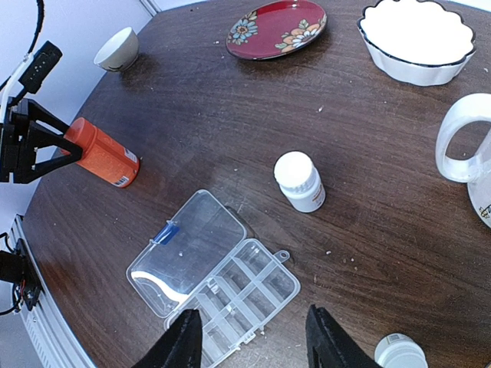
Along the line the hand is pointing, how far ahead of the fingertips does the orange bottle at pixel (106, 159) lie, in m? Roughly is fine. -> 0.22 meters from the fingertips.
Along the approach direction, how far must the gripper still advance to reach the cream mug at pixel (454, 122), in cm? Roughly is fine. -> Roughly 6 centimeters ahead of the tips.
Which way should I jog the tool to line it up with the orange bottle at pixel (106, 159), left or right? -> I'd say left.
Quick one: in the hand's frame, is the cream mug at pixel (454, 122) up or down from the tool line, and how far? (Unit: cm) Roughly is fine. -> Shift 7 centimeters up.
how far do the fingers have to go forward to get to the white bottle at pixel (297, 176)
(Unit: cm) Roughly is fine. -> Estimated 11 centimeters.
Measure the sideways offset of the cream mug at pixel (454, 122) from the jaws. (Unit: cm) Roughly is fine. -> My estimate is 12 centimeters to the right.
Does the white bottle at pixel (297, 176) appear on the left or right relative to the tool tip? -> Right.
